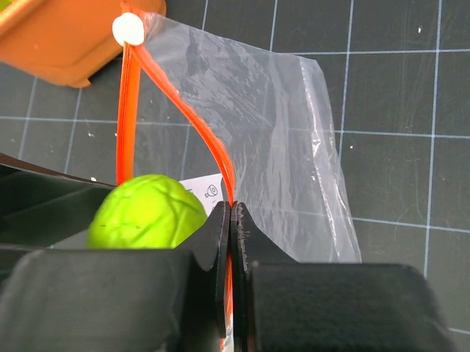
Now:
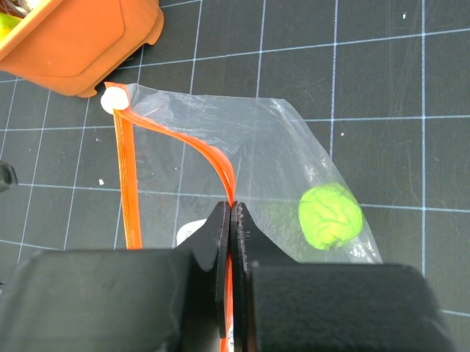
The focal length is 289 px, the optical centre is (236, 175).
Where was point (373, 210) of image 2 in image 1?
[378, 225]
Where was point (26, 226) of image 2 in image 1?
hidden
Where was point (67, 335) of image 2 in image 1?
on the gripper
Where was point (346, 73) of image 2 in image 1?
[358, 84]
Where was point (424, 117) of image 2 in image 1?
[433, 136]
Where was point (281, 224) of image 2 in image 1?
[286, 235]
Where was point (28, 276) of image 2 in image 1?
on the gripper
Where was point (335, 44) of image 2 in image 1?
[348, 53]
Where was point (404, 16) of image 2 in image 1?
[419, 30]
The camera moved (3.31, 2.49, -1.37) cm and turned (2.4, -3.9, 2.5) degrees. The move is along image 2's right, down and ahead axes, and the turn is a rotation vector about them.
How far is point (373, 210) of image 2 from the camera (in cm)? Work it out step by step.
Match in image 1: (378, 225)
Lens distortion: small
With the camera's turn undone = (378, 225) rotated by (-2.4, 3.9, -2.5) degrees = (407, 233)
Shift in x = 407 − 373 = 34 px
Pixels from centre = 407 − 236 = 171 px
Depth = (focal length × move right − pixels from centre × move ahead) ÷ shift = (289 × 3.31 − 171 × (-1.37)) ÷ 34 = (956.59 − (-234.27)) ÷ 34 = 1190.86 ÷ 34 = 35.0 cm
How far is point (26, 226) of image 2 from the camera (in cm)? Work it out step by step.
Match in image 1: hidden, so can't triangulate
Depth by eye ≈ 52.0 cm
